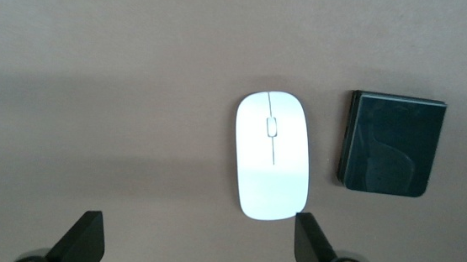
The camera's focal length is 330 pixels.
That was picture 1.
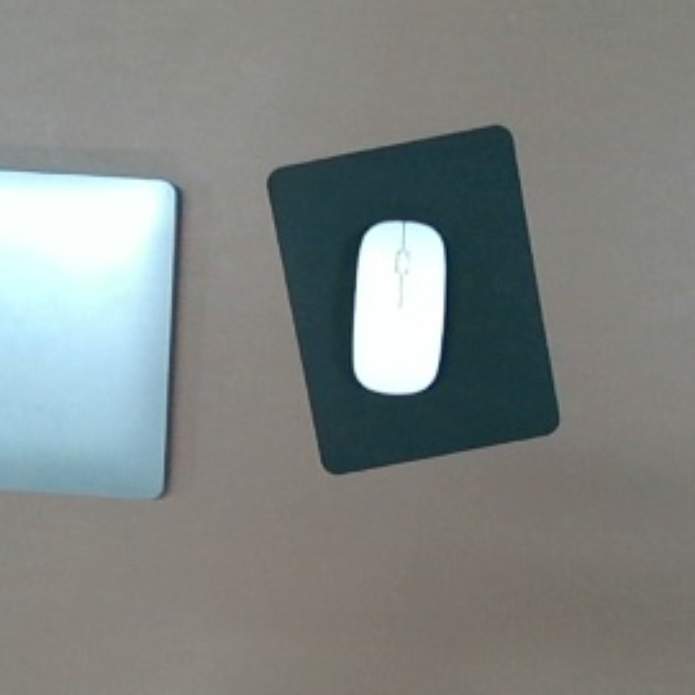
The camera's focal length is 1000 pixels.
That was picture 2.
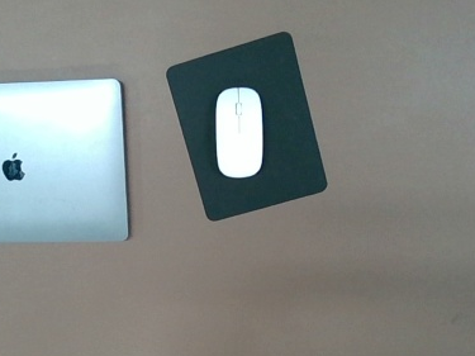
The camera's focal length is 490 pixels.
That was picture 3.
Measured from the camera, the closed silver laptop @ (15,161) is 65 centimeters away.
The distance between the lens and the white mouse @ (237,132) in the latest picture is 61 centimeters.
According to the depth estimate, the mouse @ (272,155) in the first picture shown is 26 centimeters from the camera.
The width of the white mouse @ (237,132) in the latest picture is 6 centimeters.
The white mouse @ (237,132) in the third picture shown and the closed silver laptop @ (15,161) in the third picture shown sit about 29 centimeters from each other.
